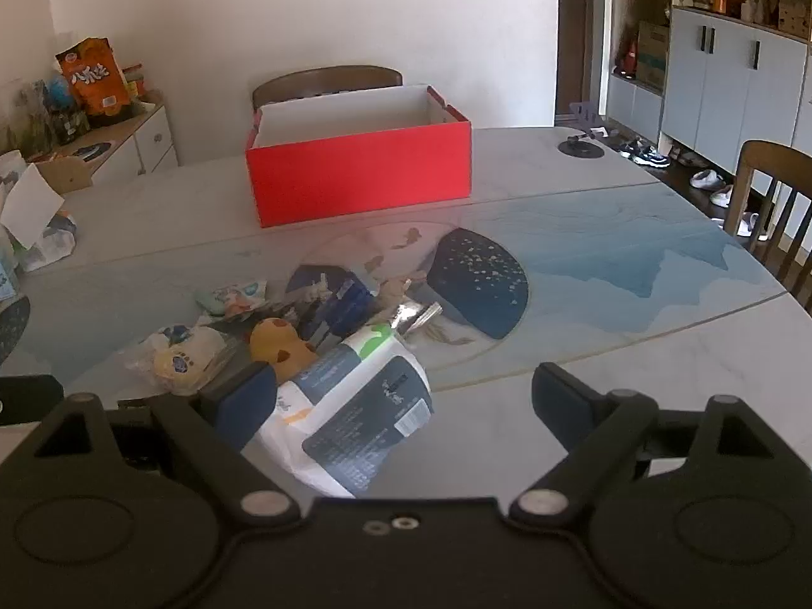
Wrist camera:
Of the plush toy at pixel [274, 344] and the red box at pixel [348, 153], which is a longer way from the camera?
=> The red box
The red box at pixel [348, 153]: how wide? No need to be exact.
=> 28 cm
